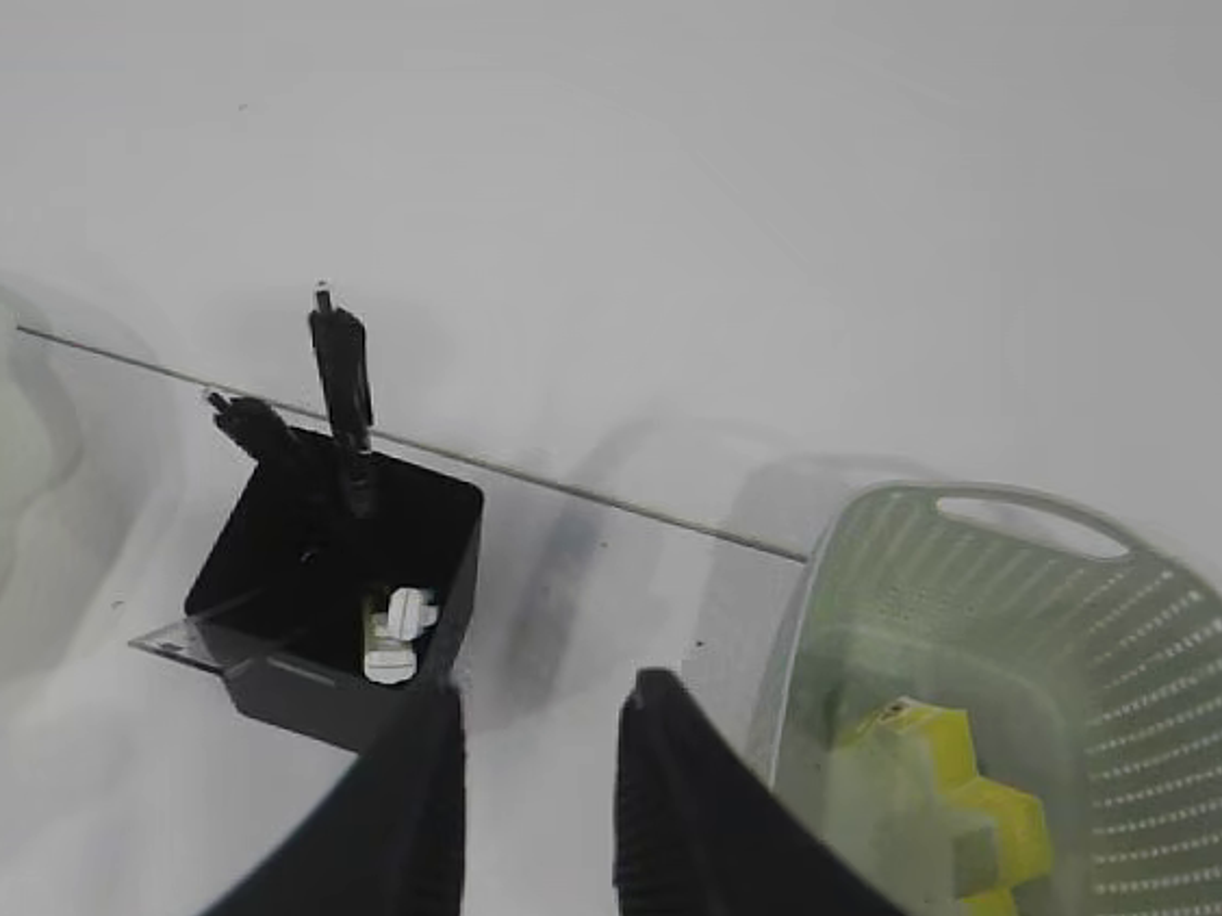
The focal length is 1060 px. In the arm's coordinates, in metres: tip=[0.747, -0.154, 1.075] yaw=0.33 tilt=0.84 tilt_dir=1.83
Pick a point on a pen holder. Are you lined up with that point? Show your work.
Pen holder: at (274, 602)
Going straight down, the gripper lands at: (457, 872)
Offset right in the image ≈ -0.064 m
Offset up in the image ≈ 0.081 m
Image right, in the arm's axes = (cos(yaw), sin(yaw)) = (cos(0.33), sin(0.33)) = (0.946, 0.324)
Image up, in the arm's axes = (-sin(yaw), cos(yaw)) = (-0.324, 0.946)
Move = offset right * image right + offset up * image up = -0.064 * (0.946, 0.324) + 0.081 * (-0.324, 0.946) = (-0.087, 0.056) m
New position = tip + move = (0.747, -0.154) + (-0.087, 0.056) = (0.660, -0.098) m
Length of the move = sqrt((-0.087)^2 + 0.056^2) = 0.103 m
Lined up (within 0.02 m)? 0.103 >= 0.02, so no
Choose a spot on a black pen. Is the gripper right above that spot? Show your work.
Black pen: at (337, 335)
Going straight down, the gripper lands at: (457, 872)
Offset right in the image ≈ -0.041 m
Offset up in the image ≈ 0.140 m
Image right, in the arm's axes = (cos(yaw), sin(yaw)) = (cos(0.33), sin(0.33)) = (0.946, 0.324)
Image up, in the arm's axes = (-sin(yaw), cos(yaw)) = (-0.324, 0.946)
Move = offset right * image right + offset up * image up = -0.041 * (0.946, 0.324) + 0.140 * (-0.324, 0.946) = (-0.084, 0.119) m
New position = tip + move = (0.747, -0.154) + (-0.084, 0.119) = (0.663, -0.035) m
Length of the move = sqrt((-0.084)^2 + 0.119^2) = 0.146 m
Lined up (within 0.02 m)? 0.146 >= 0.02, so no
